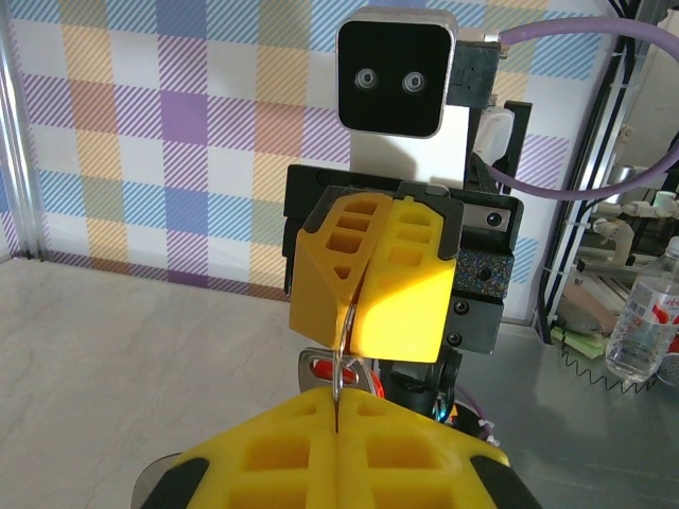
Depth reading at pixel <660, 390>, in cm? Answer in JSON. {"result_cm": 63.2}
Camera-to-pixel <523, 318> range, in cm? Answer in JSON. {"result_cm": 78.2}
depth of pixel <65, 175>
Measure in cm. Answer in JSON. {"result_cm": 82.7}
From where this photo was taken, how far away is pixel <138, 259>, in cm? Answer in JSON. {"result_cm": 87.5}
